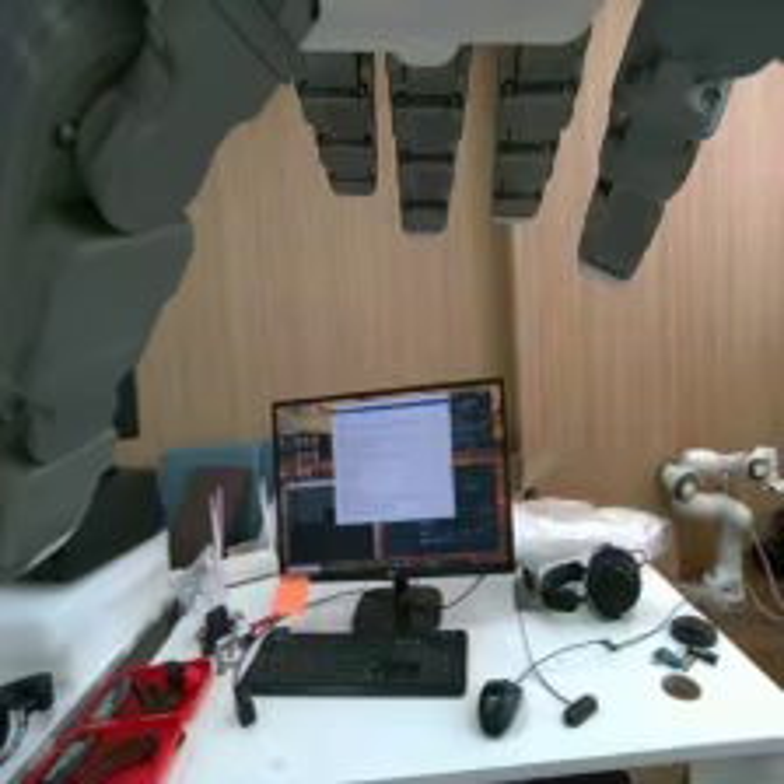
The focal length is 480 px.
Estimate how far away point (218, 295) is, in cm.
269.7
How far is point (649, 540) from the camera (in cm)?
111.7
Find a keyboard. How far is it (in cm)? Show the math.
Pixel: (288, 663)
Endpoints: (253, 663), (463, 663)
Span in the image = 463 - 253 = 210 px
True span ≈ 42.1 cm
Depth = focal length · true span / span in the image = 480 · 42.1 / 210 = 96.2 cm
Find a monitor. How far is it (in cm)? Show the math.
Pixel: (397, 484)
Endpoints: (279, 506), (510, 493)
Span in the image = √((510 - 279)² + (506 - 493)²) = 231 px
True span ≈ 52.5 cm
Depth = focal length · true span / span in the image = 480 · 52.5 / 231 = 109.1 cm
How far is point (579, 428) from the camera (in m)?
2.512
